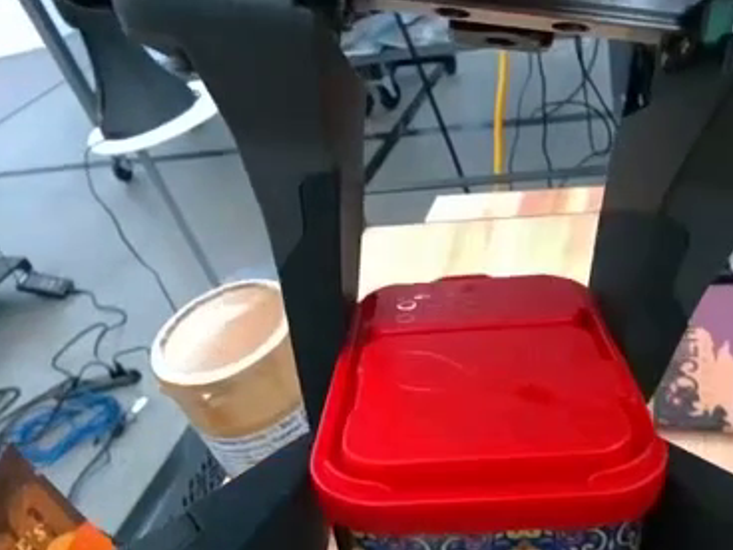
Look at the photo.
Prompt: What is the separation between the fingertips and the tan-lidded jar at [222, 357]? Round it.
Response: It's 15cm.

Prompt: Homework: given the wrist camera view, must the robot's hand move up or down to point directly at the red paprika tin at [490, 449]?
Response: Needs to go up.

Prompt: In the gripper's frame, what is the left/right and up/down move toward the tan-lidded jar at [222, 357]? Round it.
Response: Move 8cm left and 3cm down.

